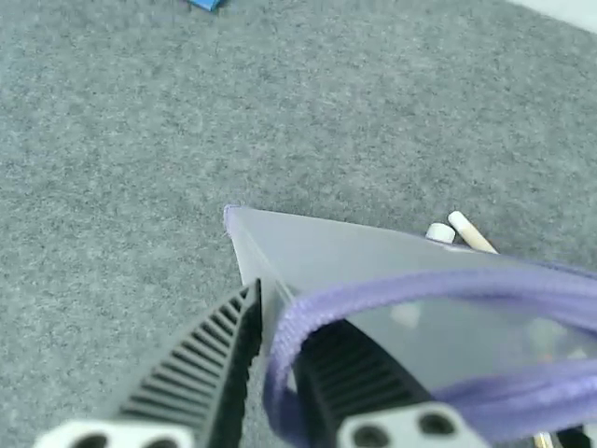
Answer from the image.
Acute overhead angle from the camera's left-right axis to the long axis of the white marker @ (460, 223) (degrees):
52
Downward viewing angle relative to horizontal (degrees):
71
